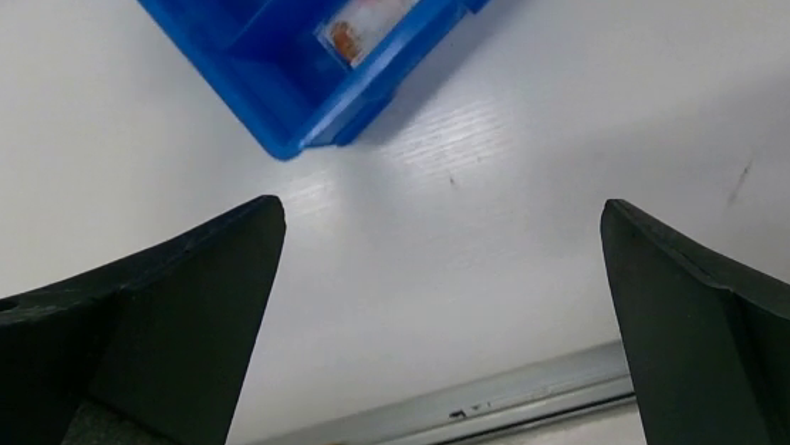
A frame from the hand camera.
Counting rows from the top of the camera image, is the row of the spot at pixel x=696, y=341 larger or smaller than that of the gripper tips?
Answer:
larger
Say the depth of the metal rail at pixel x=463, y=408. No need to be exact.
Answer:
39cm
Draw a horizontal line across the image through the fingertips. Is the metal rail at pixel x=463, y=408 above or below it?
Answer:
below
